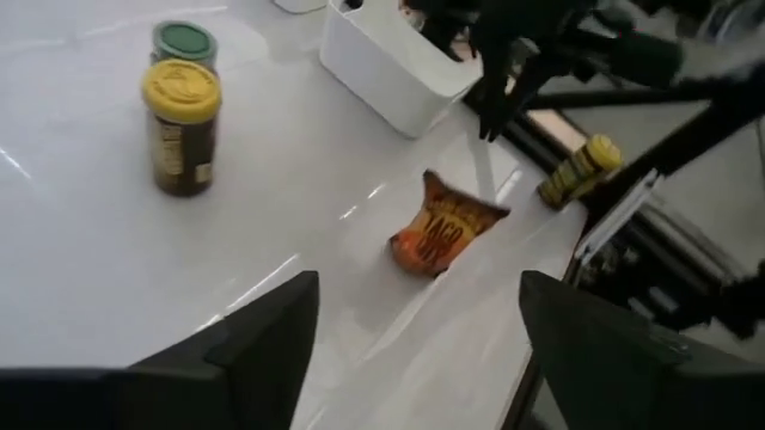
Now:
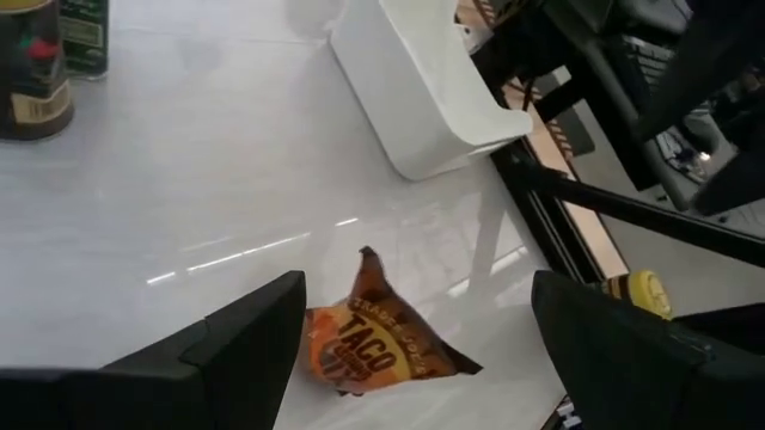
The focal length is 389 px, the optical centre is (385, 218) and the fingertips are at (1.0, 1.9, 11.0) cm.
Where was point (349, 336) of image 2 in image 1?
[432, 228]
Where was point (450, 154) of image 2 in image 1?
[437, 109]
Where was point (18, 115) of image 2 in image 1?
[199, 177]
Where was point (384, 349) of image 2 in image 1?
[454, 226]
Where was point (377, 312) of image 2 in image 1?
[443, 206]
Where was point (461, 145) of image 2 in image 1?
[443, 99]
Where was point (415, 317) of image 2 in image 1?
[465, 198]
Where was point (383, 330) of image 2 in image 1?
[450, 215]
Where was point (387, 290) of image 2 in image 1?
[445, 190]
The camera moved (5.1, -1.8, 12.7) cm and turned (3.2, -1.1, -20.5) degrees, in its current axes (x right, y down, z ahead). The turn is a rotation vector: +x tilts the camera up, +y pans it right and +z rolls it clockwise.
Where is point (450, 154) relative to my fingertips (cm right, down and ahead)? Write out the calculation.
Match in image 1: (437, 109)
Lens distortion: small
Without the rotation = (437, 109) rotated by (-3.2, 1.1, 20.5) degrees = (475, 157)
Shift in x = 475 - 450 = 25 px
Pixels from centre = 475 - 385 = 90 px
Depth = (focal length × move right - pixels from centre × move ahead) / shift = (389 × 5.1 - 90 × 12.7) / 25 = (1983.9 - 1143) / 25 = 840.9 / 25 = 33.6 cm
Right of the camera = (x - centre x) × depth / focal length = (450 - 385) × 33.6 / 389 = 5.6 cm
Down from the camera = (y - centre y) × depth / focal length = (154 - 218) × 33.6 / 389 = -5.5 cm
Offset = (right, down, depth) - fingertips = (5.6, -5.5, 33.6) - (1.0, 1.9, 11.0) = (4.6, -7.4, 22.6) cm
Between the fingers? no
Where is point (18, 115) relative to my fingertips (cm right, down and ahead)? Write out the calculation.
Match in image 1: (199, 177)
Lens distortion: small
Without the rotation = (199, 177) rotated by (-3.2, 1.1, 20.5) degrees = (231, 139)
Shift in x = 231 - 18 = 213 px
Pixels from centre = 231 - 385 = -154 px
Depth = (focal length × move right - pixels from centre × move ahead) / shift = (389 × 5.1 - (-154) × 12.7) / 213 = (1983.9 - (-1955.8)) / 213 = 3939.7 / 213 = 18.5 cm
Right of the camera ≈ -17.7 cm
Down from the camera ≈ -5.0 cm
Offset = (right, down, depth) - fingertips = (-17.7, -5.0, 18.5) - (1.0, 1.9, 11.0) = (-18.7, -6.9, 7.5) cm
Between the fingers? no
